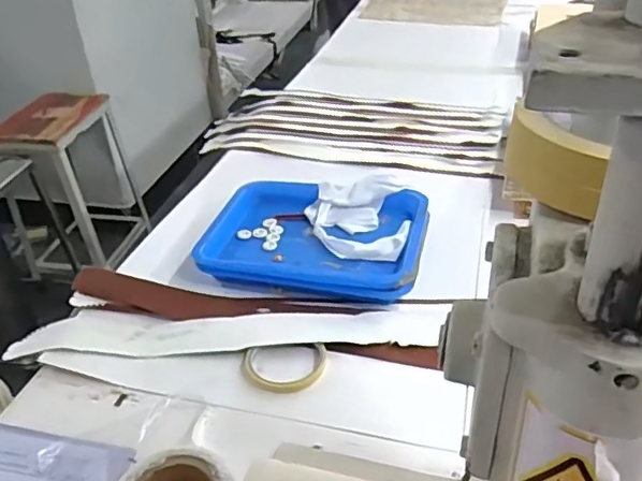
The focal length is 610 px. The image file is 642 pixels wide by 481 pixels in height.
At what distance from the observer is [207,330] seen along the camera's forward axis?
699mm

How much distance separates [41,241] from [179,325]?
1.38 metres

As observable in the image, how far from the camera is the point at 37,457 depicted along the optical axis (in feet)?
1.88

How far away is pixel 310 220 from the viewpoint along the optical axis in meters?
0.84

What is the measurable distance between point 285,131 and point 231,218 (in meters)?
0.34

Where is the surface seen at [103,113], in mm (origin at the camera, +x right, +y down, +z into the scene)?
(-635, -372, 1781)

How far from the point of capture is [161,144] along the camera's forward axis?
2.14m

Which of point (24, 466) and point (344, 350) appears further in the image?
point (344, 350)

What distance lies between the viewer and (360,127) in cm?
114.1

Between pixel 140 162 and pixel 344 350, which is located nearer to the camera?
pixel 344 350

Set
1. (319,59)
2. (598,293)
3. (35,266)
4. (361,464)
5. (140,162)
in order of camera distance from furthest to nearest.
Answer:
(140,162) → (35,266) → (319,59) → (361,464) → (598,293)

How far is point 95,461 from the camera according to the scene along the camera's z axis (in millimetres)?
573

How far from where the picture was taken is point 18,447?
0.58 m

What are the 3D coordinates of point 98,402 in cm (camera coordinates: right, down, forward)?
(-23.0, 16.7, 63.0)

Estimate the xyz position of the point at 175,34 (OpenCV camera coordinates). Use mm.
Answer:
(-514, -727, 2154)

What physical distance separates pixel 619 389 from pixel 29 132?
5.643 ft

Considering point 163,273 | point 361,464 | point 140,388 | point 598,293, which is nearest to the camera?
point 598,293

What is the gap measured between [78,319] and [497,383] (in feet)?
1.90

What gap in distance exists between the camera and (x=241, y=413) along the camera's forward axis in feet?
2.02

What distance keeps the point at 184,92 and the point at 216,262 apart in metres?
1.61

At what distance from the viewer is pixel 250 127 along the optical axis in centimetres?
115.3

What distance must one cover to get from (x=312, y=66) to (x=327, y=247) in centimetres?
83.1

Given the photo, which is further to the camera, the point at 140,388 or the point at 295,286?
the point at 295,286
